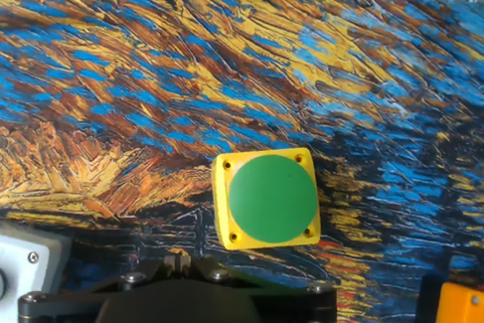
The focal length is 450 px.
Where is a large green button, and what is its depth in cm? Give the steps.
Location: (272, 188)
Edge pixels: (229, 199), (316, 199)
Span in the image = 316 - 229 = 87 px
True span: about 6.0 cm
Depth = focal length * true span / span in the image = 450 * 6.0 / 87 = 31.0 cm
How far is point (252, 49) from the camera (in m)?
0.41
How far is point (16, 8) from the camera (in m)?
0.38
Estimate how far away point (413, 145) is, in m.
0.40
